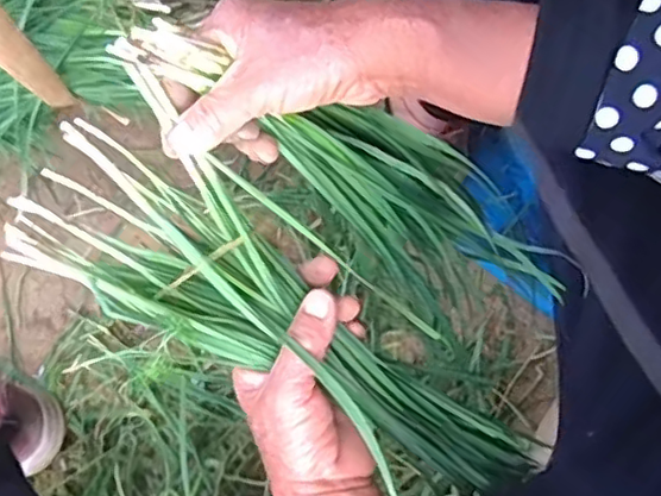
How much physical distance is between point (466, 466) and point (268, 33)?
0.294 meters

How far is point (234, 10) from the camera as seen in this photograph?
350mm

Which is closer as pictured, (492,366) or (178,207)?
(178,207)

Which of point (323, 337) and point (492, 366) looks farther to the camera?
point (492, 366)

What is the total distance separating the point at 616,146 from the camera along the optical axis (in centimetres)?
34.8

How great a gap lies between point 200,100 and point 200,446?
44.2cm

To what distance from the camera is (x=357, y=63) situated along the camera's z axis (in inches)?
13.42

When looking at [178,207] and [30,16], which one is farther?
[30,16]

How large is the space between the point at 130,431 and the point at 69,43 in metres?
0.383

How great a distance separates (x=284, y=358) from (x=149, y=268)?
0.296 ft

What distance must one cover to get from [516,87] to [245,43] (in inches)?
5.17

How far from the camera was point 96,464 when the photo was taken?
70.4 cm

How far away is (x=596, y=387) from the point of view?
43.3 centimetres

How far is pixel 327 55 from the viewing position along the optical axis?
0.336 metres

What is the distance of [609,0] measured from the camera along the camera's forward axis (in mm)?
337

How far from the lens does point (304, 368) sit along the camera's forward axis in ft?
1.235

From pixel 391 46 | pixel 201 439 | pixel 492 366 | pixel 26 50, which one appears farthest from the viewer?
pixel 492 366

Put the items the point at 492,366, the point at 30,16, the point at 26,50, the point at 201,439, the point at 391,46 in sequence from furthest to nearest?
the point at 492,366, the point at 201,439, the point at 30,16, the point at 26,50, the point at 391,46

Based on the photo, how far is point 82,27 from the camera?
0.636 meters

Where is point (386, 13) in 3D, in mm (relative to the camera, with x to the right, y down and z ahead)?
(26, -108, 335)

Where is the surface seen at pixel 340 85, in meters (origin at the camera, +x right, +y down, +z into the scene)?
(0.005, -0.079, 0.351)

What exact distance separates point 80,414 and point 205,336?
0.425 metres

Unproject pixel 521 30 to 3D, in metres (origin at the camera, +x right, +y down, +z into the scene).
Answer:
(0.087, -0.099, 0.335)
